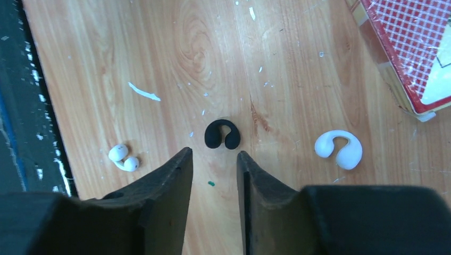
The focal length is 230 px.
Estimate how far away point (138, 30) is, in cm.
18.4
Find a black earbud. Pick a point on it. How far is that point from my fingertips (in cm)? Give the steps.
Where the fingertips would meet: pixel (214, 153), depth ≈ 14.9 cm
Black earbud: pixel (213, 135), depth ≈ 16.9 cm
Ahead = object depth − fingertip depth = 16.9 − 14.9 = 2.0 cm
Right of the fingertips ≈ -0.1 cm
Down from the fingertips ≈ -1.1 cm
Straight-line distance = √(ahead² + right² + down²) = √(2.0² + (-0.1)² + (-1.1)²) = 2.3 cm
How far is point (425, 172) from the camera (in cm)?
14.1
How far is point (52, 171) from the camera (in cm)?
24.6
